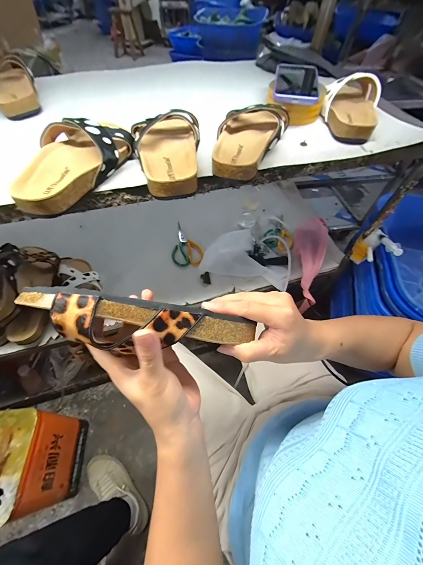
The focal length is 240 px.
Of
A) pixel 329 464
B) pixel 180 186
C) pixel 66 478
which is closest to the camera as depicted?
pixel 329 464

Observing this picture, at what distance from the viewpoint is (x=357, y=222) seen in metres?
1.407

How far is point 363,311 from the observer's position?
79.8cm

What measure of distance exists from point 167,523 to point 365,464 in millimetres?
194

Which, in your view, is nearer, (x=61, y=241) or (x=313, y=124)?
(x=313, y=124)

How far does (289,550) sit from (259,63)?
915 millimetres

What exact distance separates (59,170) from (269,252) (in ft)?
2.064

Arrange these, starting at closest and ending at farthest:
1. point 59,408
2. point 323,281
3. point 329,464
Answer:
point 329,464 < point 59,408 < point 323,281

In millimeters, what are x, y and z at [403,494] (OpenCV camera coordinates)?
(129, 143, 160)

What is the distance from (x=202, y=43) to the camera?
6.599ft

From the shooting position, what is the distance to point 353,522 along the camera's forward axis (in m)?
0.165

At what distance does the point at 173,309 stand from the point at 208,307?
4.9cm

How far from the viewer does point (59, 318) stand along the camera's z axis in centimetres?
18.0

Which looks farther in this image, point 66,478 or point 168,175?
point 66,478

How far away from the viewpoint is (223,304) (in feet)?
0.823

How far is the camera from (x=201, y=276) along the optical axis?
0.752m

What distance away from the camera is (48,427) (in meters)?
0.692

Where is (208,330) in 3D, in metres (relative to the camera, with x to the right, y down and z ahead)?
(-0.003, 0.046, 0.229)

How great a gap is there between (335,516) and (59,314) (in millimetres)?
252

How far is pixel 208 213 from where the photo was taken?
862 millimetres

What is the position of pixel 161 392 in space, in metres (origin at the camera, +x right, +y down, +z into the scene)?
(-0.045, 0.098, 0.211)

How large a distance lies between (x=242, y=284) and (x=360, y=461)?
1.821 ft

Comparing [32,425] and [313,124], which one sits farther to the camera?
[32,425]
